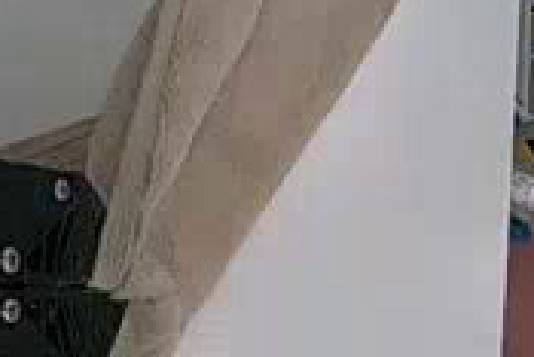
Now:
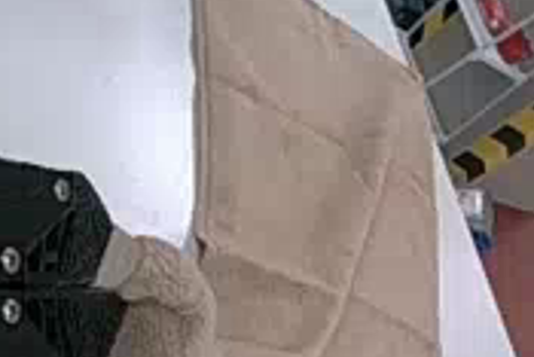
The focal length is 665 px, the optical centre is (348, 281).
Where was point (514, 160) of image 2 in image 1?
out of view
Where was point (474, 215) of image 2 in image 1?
[524, 202]
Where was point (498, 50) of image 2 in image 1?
out of view
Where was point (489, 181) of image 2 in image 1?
out of view
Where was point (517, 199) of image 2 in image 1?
out of view
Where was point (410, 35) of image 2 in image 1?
out of view
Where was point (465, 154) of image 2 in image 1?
out of view
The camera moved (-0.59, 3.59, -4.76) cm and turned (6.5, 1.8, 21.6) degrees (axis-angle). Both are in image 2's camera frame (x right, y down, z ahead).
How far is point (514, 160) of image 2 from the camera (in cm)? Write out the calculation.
Match in image 1: out of view, so can't triangulate
Estimated depth ~ 256.7 cm
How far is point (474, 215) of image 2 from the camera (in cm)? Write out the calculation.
Match in image 1: (524, 202)
Lens distortion: small
Corrected for the turn = (524, 202) rotated by (-6.5, -1.8, -21.6) degrees = (474, 222)
Parallax in y = 222 - 215 = 7 px, too small to triangulate
Estimated depth ~ 238.2 cm
